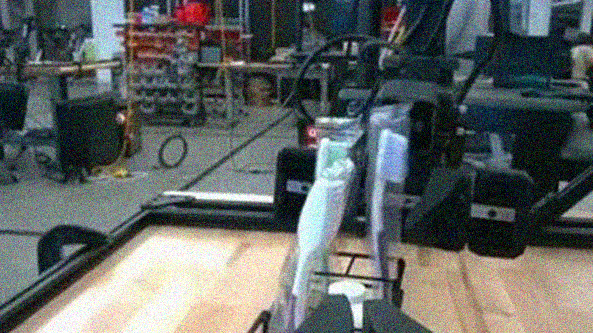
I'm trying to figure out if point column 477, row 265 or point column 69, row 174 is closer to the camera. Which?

Point column 477, row 265 is in front.

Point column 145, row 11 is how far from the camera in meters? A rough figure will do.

Depth: 4.7 metres.

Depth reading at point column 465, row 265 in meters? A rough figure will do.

Maybe 0.7 metres.

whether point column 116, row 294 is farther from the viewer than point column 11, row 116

no

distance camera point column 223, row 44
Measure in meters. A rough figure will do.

The depth is 4.6 metres.

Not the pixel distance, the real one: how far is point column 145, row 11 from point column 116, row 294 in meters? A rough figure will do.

They're about 4.4 metres apart.

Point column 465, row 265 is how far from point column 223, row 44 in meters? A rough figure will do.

Roughly 4.2 metres in a straight line.

